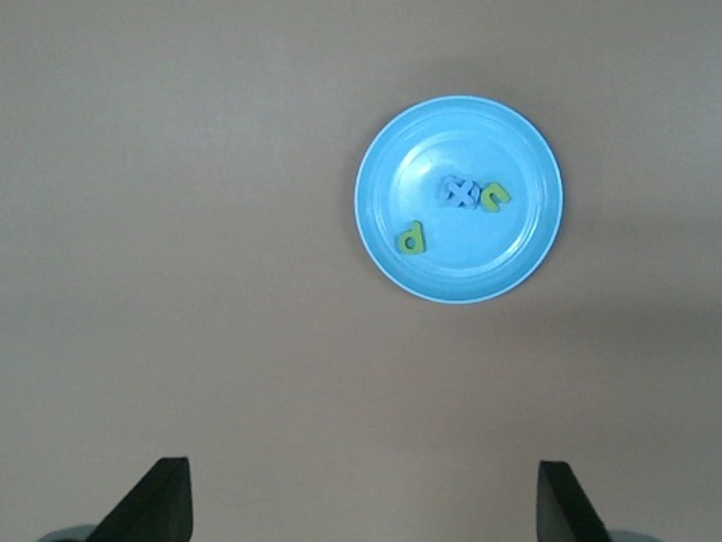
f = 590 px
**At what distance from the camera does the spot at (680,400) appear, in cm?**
About 58.3 cm

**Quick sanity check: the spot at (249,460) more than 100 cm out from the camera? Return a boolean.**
False

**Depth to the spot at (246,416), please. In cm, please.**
About 65.9 cm

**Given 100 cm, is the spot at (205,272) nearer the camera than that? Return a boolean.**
True

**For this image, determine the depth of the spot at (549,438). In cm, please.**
About 61.1 cm

